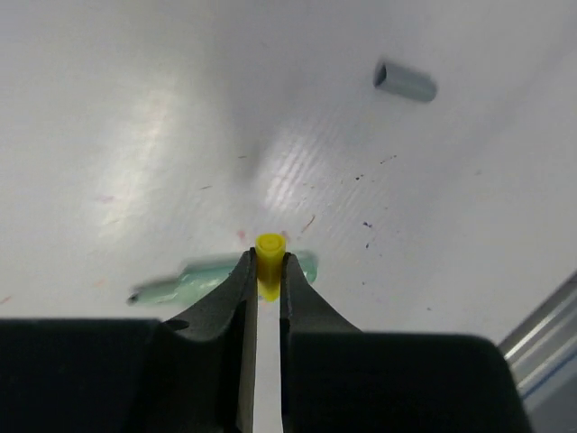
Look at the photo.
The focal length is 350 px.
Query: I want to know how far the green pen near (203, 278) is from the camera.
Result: 21.1 centimetres
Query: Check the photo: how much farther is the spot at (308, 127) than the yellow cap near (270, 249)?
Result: 4.9 centimetres
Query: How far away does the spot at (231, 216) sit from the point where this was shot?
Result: 20.3 centimetres
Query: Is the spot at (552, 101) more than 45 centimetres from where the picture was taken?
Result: No
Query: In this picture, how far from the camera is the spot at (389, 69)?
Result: 17.2 centimetres
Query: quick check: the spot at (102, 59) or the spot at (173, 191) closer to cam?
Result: The spot at (102, 59)
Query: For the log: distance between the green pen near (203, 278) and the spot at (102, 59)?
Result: 12.5 centimetres
